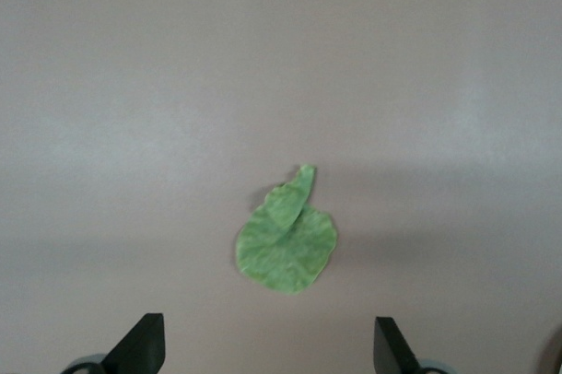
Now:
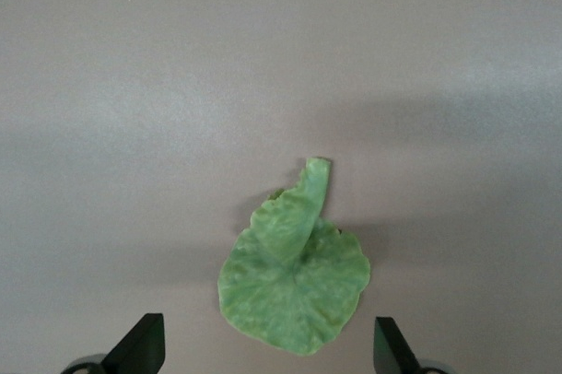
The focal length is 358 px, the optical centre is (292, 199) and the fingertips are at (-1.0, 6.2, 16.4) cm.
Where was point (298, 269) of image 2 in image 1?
[290, 236]
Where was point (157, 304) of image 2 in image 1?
[185, 262]
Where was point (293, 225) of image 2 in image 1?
[290, 204]
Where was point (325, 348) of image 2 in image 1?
[304, 293]
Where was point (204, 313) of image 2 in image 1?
[223, 266]
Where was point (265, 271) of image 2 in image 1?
[269, 236]
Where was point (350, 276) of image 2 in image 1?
[323, 243]
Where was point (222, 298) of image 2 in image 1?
[238, 253]
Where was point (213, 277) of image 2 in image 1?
[232, 241]
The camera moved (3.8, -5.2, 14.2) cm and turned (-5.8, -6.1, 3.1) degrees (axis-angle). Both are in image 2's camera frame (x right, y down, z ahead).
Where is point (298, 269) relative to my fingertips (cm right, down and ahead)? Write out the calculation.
Same point in image 1: (290, 236)
Lens distortion: small
With the camera's turn undone = (290, 236) rotated by (5.8, 6.1, -3.1) degrees = (329, 199)
Shift in y = 199 - 269 = -70 px
Pixels from centre = 199 - 199 = 0 px
Depth = (focal length * move down - pixels from centre * move ahead) / shift = (358 * (-5.2) - 0 * 14.2) / (-70) = (-1861.6 - 0) / (-70) = -1861.6 / (-70) = 26.6 cm
Right of the camera = (x - centre x) * depth / focal length = (298 - 292) * 26.6 / 358 = 0.4 cm
Down from the camera = (y - centre y) * depth / focal length = (269 - 199) * 26.6 / 358 = 5.2 cm
From the fingertips = (right, down, depth) - fingertips = (0.4, 5.2, 26.6) - (-1.0, 6.2, 16.4) = (1.4, -1.0, 10.2) cm
Between the fingers? no
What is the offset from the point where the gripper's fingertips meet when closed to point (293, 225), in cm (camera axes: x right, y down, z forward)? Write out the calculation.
Same point in image 1: (290, 204)
Lens distortion: small
With the camera's turn undone = (290, 204) rotated by (5.8, 6.1, -3.1) degrees = (328, 167)
Shift in y = 167 - 225 = -58 px
Pixels from centre = 167 - 199 = -32 px
Depth = (focal length * move down - pixels from centre * move ahead) / shift = (358 * (-5.2) - (-32) * 14.2) / (-58) = (-1861.6 - (-454.4)) / (-58) = -1407.2 / (-58) = 24.3 cm
Right of the camera = (x - centre x) * depth / focal length = (293 - 292) * 24.3 / 358 = 0.1 cm
Down from the camera = (y - centre y) * depth / focal length = (225 - 199) * 24.3 / 358 = 1.8 cm
From the fingertips = (right, down, depth) - fingertips = (0.1, 1.8, 24.3) - (-1.0, 6.2, 16.4) = (1.1, -4.4, 7.9) cm
Between the fingers? no
